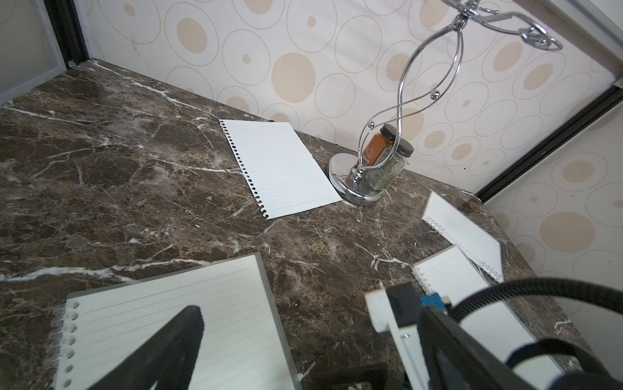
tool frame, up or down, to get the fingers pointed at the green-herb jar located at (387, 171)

Move down.

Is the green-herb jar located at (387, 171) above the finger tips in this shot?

Yes.

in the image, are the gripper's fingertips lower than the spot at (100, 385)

No.

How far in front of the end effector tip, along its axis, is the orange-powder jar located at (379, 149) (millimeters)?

Roughly 395 mm.

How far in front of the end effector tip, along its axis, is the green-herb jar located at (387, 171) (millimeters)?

Roughly 358 mm.

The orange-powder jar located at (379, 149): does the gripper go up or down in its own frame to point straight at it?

It's down.

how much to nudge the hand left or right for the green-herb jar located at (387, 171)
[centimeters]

Looks like 16.2 cm right.

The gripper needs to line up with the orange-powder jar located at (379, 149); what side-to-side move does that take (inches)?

My estimate is 6.0 in right.

